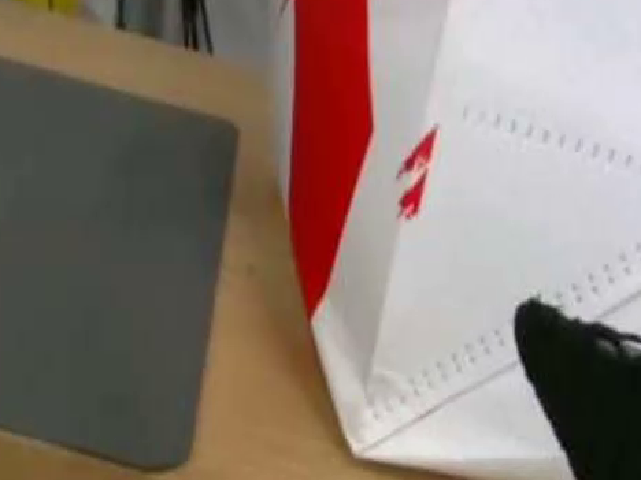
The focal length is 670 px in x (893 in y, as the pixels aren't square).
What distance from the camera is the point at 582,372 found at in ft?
0.387

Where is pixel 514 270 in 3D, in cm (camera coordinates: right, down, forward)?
(6.0, 0.8, 22.7)

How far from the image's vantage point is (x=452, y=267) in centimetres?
22.7

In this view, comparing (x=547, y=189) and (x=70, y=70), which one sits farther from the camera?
(x=70, y=70)

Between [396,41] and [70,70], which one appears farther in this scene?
[70,70]

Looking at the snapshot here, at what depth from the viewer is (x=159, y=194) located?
0.390 m

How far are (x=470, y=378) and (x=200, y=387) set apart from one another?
95mm

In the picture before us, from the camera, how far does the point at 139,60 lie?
0.655 metres

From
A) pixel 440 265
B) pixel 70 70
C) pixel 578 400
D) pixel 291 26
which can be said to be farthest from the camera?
pixel 70 70

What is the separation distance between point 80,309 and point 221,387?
0.065m

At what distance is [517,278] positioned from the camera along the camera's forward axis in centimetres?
22.7

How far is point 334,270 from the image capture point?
25.0cm

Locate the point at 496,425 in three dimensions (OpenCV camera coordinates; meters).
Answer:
(0.058, 0.048, 0.235)

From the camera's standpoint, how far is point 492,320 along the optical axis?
0.753ft

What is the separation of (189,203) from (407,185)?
19.8cm

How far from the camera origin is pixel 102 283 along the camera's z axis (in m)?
0.285

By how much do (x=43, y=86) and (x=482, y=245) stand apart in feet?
1.272
